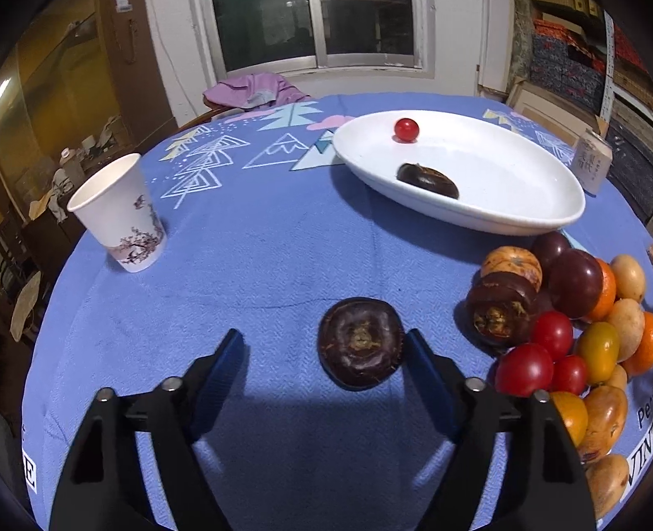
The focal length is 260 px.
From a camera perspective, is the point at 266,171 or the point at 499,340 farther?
the point at 266,171

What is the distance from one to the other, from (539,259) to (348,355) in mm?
138

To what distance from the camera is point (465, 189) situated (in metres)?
0.20

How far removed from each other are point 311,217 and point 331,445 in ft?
0.51

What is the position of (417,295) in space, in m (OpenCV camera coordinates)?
(0.053, 0.017, 0.142)

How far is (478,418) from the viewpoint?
0.06 meters

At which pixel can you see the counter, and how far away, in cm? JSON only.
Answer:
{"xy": [244, 252], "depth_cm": 17.7}

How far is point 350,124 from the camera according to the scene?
0.24m

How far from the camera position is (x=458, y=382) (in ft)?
0.24

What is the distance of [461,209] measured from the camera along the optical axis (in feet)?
0.41

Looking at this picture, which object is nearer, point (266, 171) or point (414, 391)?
point (414, 391)

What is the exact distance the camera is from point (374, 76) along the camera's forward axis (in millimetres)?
1020

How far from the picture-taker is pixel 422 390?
0.287 ft

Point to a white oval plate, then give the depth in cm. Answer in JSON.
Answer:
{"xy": [513, 194], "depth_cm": 18.5}

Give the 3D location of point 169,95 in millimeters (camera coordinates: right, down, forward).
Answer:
(-795, -870, 901)

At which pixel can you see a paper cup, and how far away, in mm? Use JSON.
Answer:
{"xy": [120, 214], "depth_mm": 137}

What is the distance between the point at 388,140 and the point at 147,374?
0.32 m

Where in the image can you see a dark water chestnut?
[361, 343]

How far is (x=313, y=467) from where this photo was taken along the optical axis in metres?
0.09

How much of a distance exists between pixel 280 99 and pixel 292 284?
913 millimetres

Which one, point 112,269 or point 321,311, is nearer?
point 321,311
